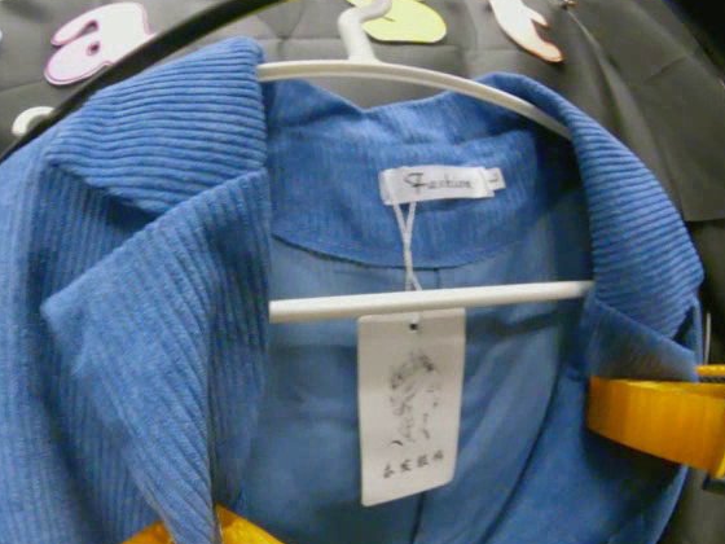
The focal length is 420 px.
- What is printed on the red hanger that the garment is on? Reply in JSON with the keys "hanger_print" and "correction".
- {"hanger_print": null, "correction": "The hanger is white, not red, and no print can be seen on it."}
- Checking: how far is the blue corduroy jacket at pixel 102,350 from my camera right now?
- 8.0 cm
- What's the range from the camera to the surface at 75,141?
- 8.8 cm
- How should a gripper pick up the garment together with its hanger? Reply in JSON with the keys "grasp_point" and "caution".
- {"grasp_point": "the neck of the hanger, just below its hook", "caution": "Lift straight up before moving away, and avoid snagging the collar or the hanging tag."}
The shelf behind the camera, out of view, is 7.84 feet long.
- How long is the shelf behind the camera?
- 7.84 feet
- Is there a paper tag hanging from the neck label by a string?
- Yes, there is.
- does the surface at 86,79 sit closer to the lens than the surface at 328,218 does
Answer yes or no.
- no
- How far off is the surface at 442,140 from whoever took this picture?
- 17.5 cm
